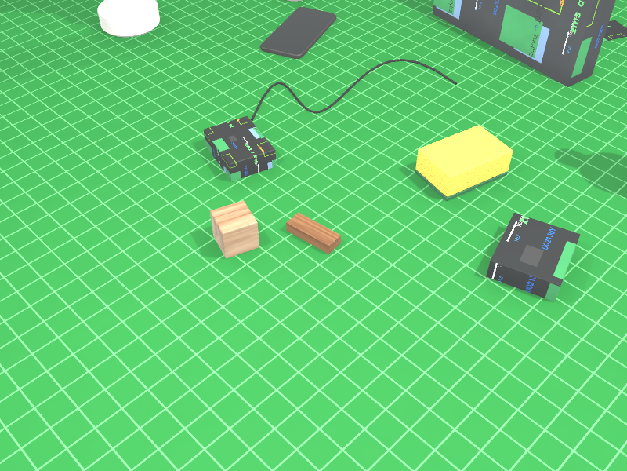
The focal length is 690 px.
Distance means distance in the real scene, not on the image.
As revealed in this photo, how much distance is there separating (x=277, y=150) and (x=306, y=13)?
0.381m

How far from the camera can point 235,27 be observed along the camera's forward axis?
119.1cm

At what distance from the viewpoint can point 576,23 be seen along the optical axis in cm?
99.4

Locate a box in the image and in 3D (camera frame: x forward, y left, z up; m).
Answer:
(533, 256), at (0.762, -0.242, -0.023)

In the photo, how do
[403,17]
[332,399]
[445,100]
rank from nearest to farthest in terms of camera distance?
1. [332,399]
2. [445,100]
3. [403,17]

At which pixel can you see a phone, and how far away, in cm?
(299, 32), 116.2 cm

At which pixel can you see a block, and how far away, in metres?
(313, 232), 0.807 metres

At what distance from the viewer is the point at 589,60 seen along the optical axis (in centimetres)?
104.6

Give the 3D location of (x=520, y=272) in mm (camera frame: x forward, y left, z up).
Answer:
(746, -224, -39)

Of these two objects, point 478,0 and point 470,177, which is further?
point 478,0

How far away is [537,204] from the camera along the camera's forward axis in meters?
0.864

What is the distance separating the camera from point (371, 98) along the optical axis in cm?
103.4

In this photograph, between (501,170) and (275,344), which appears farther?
(501,170)

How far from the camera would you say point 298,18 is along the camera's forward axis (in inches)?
47.13

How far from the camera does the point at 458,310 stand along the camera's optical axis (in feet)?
2.436

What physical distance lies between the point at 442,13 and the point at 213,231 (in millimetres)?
644

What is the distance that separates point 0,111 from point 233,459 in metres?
0.671

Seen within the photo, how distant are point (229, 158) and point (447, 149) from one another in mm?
277

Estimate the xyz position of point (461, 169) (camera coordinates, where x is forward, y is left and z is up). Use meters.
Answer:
(0.849, -0.181, 0.081)

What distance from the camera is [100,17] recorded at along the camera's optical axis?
45.71 inches
